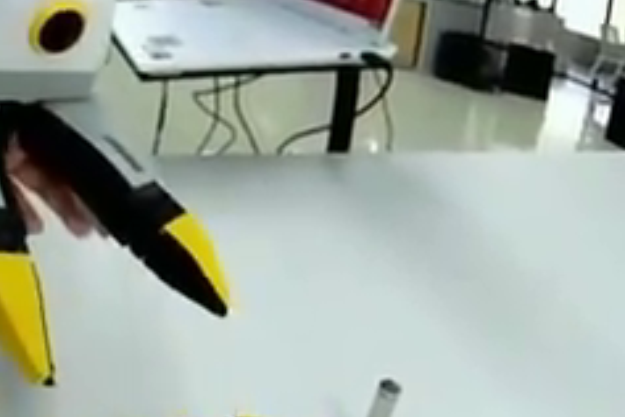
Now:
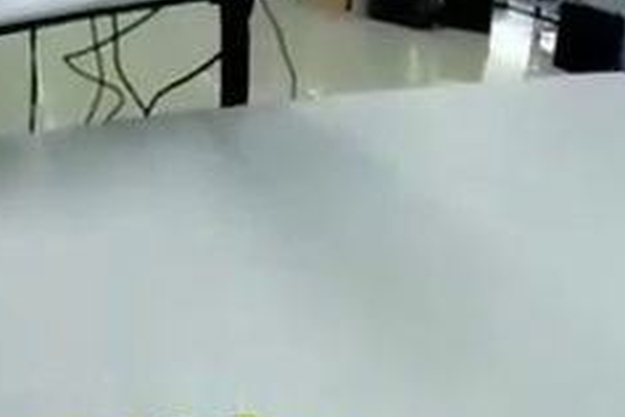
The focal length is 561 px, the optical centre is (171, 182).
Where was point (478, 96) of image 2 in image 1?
[536, 163]
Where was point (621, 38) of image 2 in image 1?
out of view
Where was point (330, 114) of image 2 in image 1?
[421, 168]
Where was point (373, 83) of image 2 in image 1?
[441, 141]
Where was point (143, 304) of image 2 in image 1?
[306, 289]
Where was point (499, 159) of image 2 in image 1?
[550, 216]
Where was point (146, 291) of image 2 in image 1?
[306, 281]
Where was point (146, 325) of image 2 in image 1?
[310, 302]
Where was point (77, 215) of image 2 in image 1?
[241, 223]
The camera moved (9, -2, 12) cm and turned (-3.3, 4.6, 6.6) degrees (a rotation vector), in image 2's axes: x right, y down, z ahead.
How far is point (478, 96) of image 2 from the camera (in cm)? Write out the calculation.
Same point in image 1: (536, 163)
Lens distortion: too large to triangulate
Depth by eye ≈ 60.6 cm
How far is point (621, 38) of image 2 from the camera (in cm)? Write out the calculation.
Same point in image 1: out of view, so can't triangulate
Depth by eye ≈ 304.5 cm
